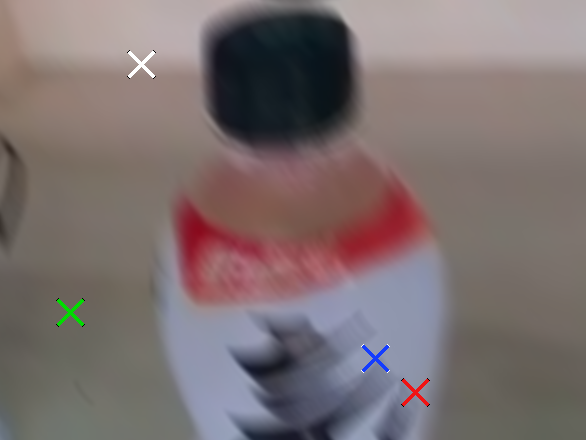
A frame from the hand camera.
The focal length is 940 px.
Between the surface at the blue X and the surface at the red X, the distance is 0.9 in.
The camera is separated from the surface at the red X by 8.1 in.
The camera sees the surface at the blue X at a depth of 7.4 in.
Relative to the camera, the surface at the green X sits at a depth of 17.3 in.
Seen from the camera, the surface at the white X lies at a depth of 25.1 in.
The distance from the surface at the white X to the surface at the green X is 9.8 in.
